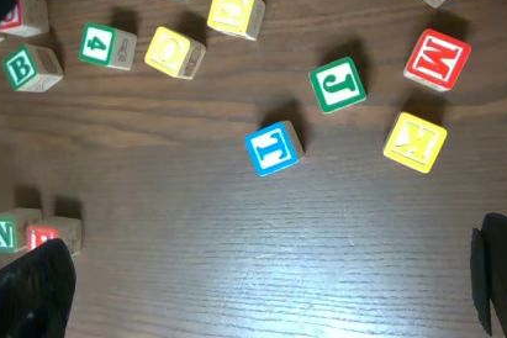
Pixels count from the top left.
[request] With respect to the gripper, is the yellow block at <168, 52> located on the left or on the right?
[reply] left
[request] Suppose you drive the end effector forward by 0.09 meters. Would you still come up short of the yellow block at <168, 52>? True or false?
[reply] true
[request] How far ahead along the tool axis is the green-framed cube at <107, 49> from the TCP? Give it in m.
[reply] around 0.23 meters
